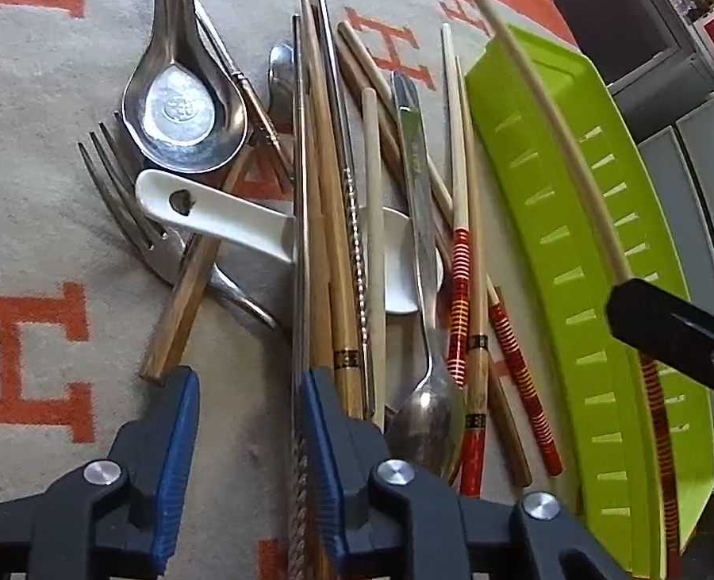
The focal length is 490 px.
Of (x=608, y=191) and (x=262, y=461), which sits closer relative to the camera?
(x=262, y=461)

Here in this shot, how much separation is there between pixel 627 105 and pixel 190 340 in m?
0.825

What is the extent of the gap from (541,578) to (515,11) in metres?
0.413

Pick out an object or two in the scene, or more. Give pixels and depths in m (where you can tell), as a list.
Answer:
- white ceramic spoon (217, 217): 0.122 m
- fork (120, 200): 0.130 m
- metal soup spoon (178, 98): 0.152 m
- green tray (605, 257)

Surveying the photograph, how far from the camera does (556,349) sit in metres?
0.231

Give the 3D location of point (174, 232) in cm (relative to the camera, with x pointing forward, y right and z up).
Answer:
(14.0, -5.5, 1.7)

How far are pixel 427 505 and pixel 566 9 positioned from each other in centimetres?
95.5

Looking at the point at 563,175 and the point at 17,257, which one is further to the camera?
the point at 563,175

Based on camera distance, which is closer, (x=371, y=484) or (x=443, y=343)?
(x=371, y=484)

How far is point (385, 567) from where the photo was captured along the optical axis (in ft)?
0.243

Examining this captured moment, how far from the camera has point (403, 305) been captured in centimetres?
17.6

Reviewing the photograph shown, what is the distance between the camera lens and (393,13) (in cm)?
24.5

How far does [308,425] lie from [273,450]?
42 mm

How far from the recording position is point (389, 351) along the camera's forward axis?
176 mm

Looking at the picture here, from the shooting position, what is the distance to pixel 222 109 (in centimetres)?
15.6

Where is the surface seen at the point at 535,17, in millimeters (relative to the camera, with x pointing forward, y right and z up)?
(378, 178, 240)

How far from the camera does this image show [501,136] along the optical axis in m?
0.237

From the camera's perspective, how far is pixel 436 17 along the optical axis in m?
0.270
